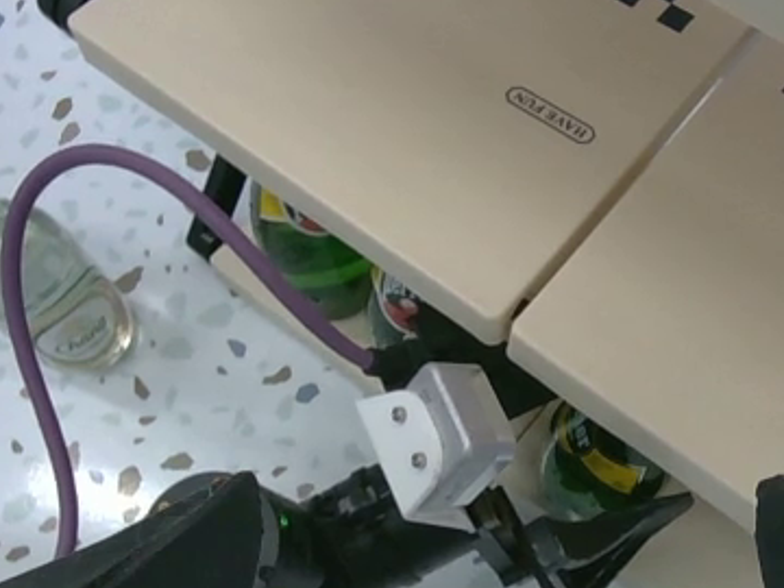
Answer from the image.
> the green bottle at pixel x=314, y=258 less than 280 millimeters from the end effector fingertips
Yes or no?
no
